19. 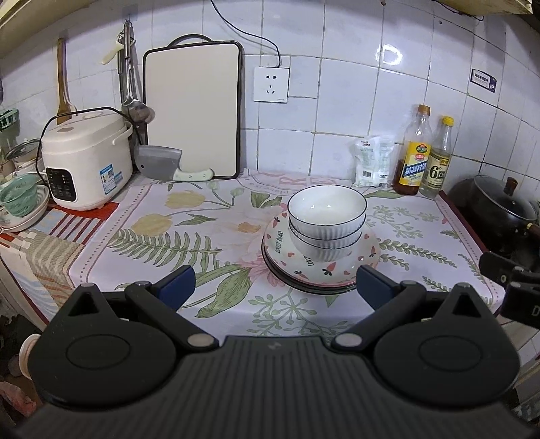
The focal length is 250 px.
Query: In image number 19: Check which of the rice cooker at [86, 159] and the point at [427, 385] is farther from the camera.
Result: the rice cooker at [86, 159]
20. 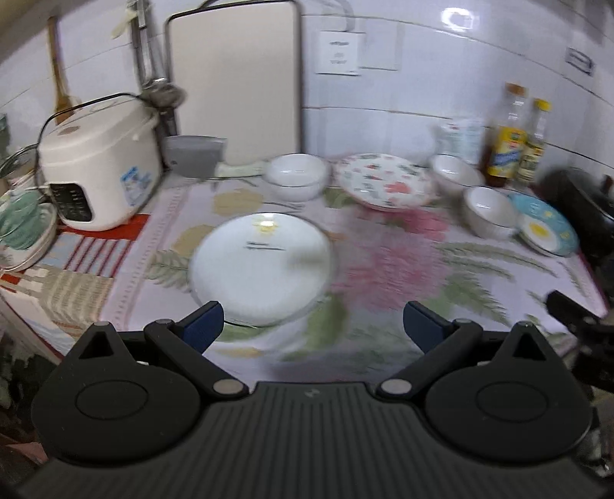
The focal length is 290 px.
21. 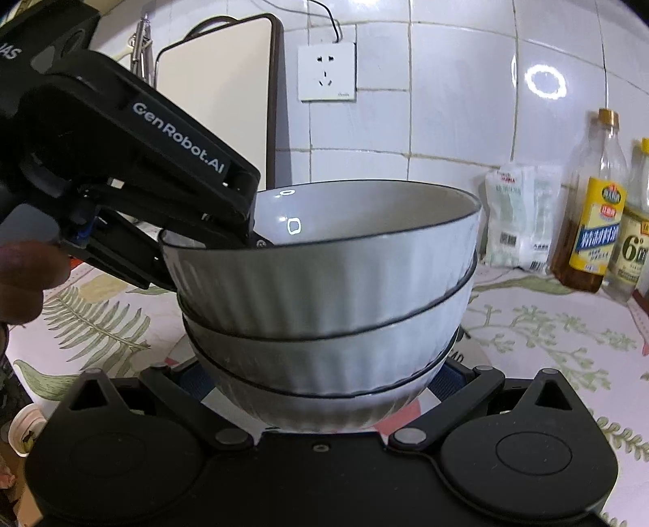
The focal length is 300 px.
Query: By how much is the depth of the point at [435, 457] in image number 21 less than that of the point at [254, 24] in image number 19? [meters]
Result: 0.439 metres
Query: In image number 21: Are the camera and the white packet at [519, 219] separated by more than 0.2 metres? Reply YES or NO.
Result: YES
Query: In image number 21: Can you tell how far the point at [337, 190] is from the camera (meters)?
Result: 0.150 metres
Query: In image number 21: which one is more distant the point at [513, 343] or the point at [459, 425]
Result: the point at [513, 343]
